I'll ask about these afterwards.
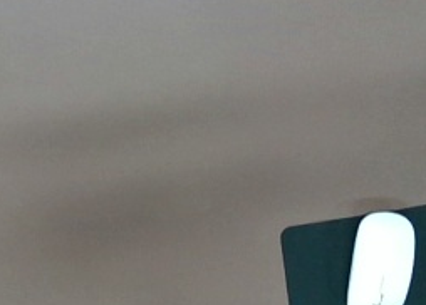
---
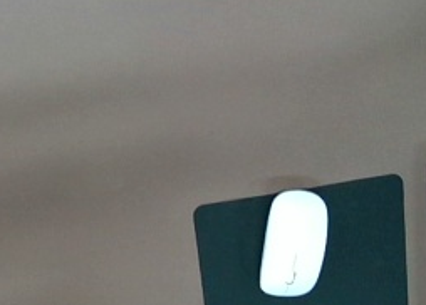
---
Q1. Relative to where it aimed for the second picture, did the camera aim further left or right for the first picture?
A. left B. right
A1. A

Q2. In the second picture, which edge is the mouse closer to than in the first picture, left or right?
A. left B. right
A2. A

